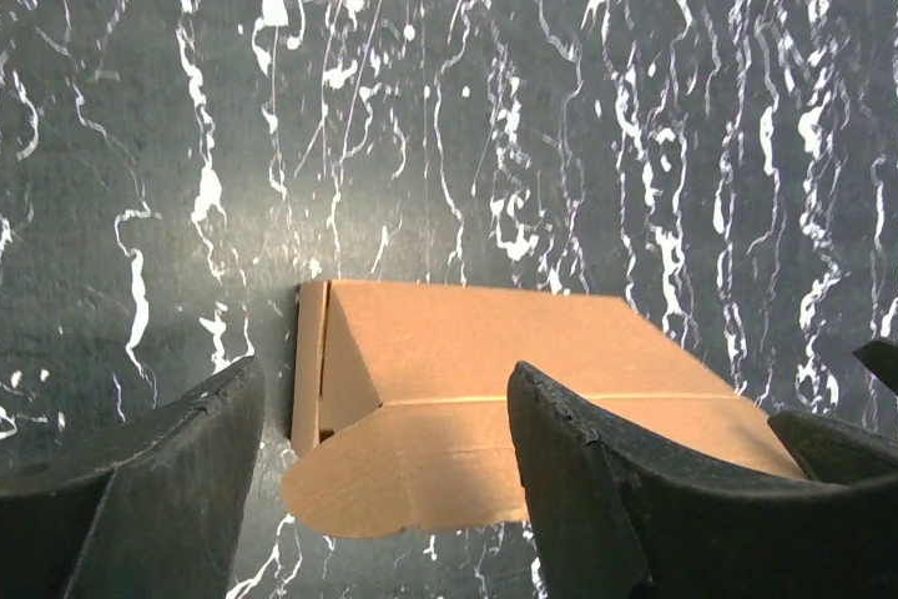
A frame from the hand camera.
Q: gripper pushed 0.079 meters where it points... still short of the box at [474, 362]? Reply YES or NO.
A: NO.
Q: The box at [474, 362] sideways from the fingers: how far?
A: 3.5 centimeters right.
